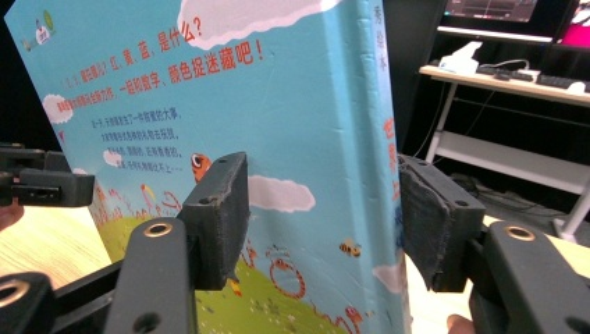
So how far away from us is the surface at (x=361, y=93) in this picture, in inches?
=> 2.9
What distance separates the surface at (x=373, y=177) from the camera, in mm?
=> 78
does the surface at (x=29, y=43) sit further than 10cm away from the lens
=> Yes
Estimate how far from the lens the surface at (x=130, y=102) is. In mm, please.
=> 151
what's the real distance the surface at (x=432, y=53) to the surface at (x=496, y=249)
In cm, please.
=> 174.1
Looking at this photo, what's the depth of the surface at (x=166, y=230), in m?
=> 0.069
